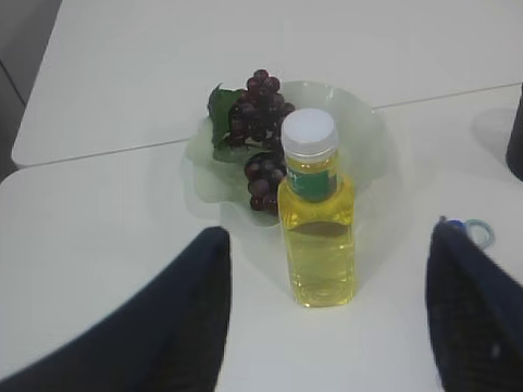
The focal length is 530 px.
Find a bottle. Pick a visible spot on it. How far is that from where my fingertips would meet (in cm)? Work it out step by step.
Where the fingertips would meet: pixel (329, 262), depth ≈ 12.0 cm
Bottle: pixel (314, 193), depth ≈ 39.7 cm
Forward = object depth − fingertip depth = 39.7 − 12.0 = 27.7 cm
Right of the fingertips ≈ -0.6 cm
Down from the fingertips ≈ 2.2 cm
Total distance = √(forward² + right² + down²) = √(27.7² + (-0.6)² + 2.2²) = 27.8 cm
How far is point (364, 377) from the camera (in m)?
0.45
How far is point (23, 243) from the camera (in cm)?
56.4
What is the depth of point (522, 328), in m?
0.08
